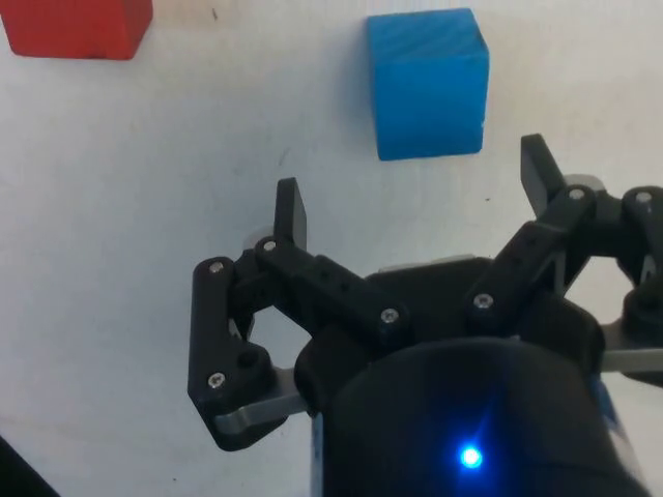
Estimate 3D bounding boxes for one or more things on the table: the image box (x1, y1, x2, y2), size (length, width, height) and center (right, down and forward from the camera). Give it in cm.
1. blue wooden block: [368, 8, 489, 160], [4.9, 4.8, 5.2], [4.3, -7.8, 29.7] cm

